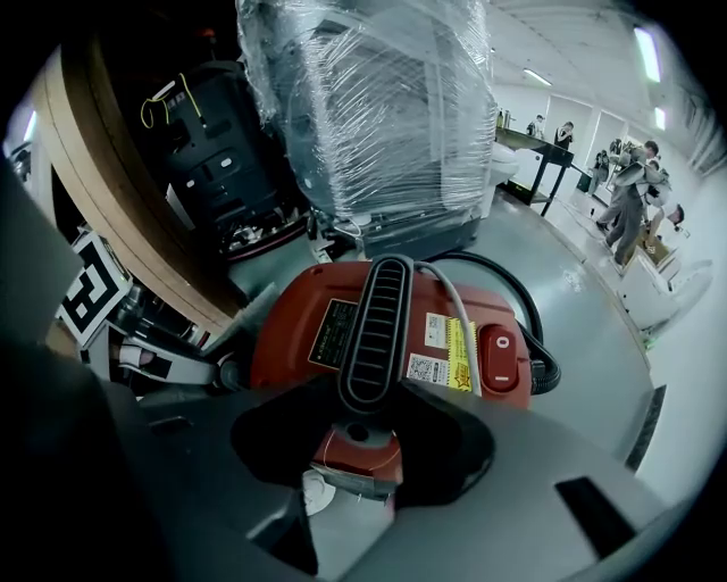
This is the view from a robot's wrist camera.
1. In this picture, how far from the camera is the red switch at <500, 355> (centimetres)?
10.9 centimetres or so.
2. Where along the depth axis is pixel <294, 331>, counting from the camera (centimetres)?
Roughly 13.5 centimetres from the viewpoint.
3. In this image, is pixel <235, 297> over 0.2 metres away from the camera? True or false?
True.
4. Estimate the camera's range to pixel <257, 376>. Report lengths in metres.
Somewhere near 0.122 metres.
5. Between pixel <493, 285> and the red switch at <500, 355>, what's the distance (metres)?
Around 0.693 metres, point to point.
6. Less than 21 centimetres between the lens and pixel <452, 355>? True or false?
True.
